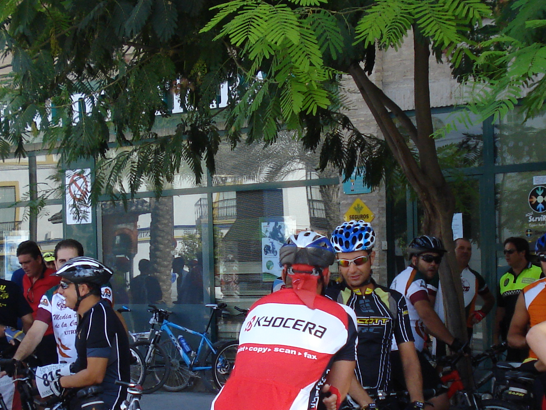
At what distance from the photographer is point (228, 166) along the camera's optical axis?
1665 centimetres

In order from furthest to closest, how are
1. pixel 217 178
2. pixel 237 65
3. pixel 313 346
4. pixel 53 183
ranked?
pixel 217 178 > pixel 53 183 > pixel 237 65 > pixel 313 346

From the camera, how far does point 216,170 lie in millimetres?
9763

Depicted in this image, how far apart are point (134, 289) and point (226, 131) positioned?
10.5m

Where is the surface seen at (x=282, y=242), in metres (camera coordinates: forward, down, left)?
(16.15, 0.54, -0.13)

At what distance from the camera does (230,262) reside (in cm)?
1669

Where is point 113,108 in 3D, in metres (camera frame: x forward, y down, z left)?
(7.78, -0.66, 1.11)

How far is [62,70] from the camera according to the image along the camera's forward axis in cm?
775

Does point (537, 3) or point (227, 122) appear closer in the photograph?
point (537, 3)

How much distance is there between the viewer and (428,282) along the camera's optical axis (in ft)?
26.2

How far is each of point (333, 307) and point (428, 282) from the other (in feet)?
11.3

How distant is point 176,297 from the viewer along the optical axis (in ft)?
57.1

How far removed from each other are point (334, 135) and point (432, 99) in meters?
5.11

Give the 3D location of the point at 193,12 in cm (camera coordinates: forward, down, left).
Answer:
(726, -123, 52)

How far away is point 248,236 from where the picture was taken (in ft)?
54.0

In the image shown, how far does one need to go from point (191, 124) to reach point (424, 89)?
1.80 metres

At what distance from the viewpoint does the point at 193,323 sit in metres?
17.1

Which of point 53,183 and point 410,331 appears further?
point 53,183

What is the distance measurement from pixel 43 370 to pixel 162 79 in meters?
2.12

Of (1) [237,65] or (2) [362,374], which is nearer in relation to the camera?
(2) [362,374]

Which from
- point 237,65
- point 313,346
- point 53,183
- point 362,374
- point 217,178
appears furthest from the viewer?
point 217,178

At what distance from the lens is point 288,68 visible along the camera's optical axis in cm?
561

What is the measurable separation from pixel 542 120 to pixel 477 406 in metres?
4.07
